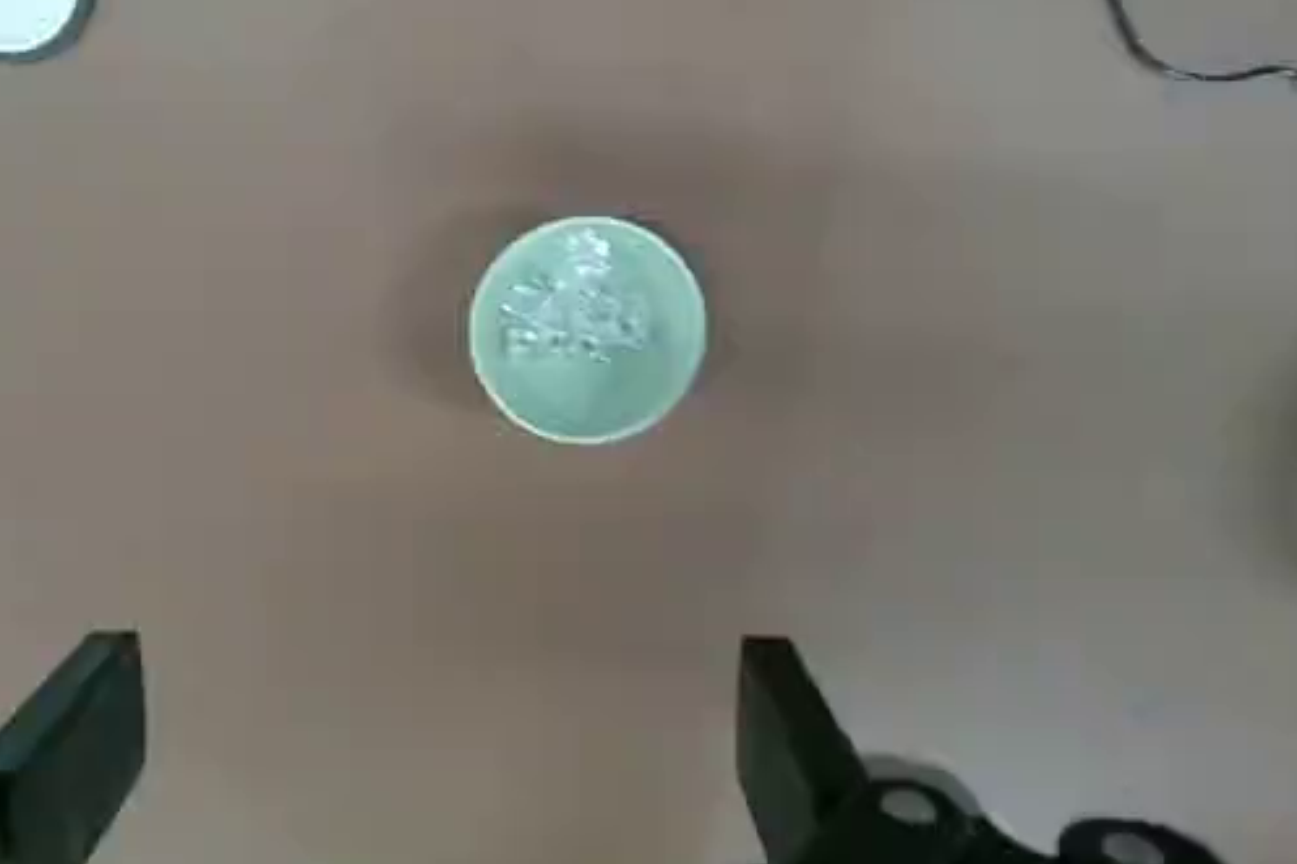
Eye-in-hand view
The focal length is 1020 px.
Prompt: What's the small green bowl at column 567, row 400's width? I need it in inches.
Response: approx. 5.2 inches

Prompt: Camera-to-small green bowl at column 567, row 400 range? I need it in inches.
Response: approx. 22.1 inches

